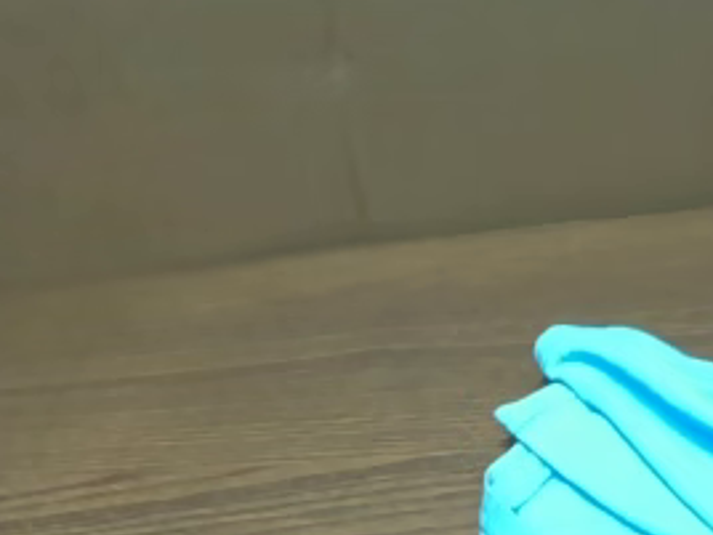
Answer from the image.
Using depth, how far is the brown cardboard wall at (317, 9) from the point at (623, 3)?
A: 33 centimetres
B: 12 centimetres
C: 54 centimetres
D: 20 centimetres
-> D
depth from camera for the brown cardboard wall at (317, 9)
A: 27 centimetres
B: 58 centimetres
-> B
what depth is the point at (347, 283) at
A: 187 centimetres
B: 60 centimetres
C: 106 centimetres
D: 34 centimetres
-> B
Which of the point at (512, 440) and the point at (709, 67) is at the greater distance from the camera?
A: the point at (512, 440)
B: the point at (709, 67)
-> B
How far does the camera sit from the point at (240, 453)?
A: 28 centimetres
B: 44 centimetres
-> B
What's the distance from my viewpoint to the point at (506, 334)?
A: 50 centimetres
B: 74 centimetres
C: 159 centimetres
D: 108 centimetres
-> A
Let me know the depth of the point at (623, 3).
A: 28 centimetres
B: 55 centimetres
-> B
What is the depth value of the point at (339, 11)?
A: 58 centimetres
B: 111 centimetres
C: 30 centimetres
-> A
